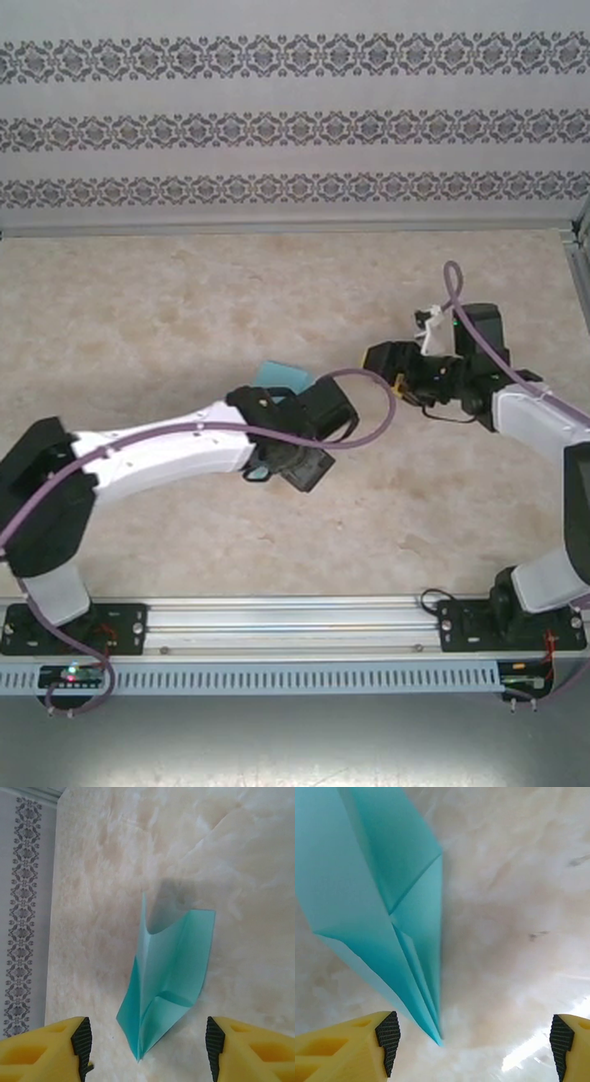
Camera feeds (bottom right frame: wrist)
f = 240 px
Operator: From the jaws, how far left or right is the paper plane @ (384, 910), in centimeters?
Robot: Left 6.3 cm.
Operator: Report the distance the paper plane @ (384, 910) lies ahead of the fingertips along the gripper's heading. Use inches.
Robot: 3.6 in.
